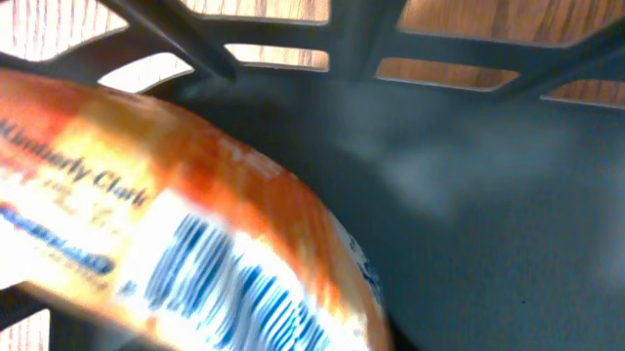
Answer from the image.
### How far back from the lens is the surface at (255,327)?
Around 5.5 cm.

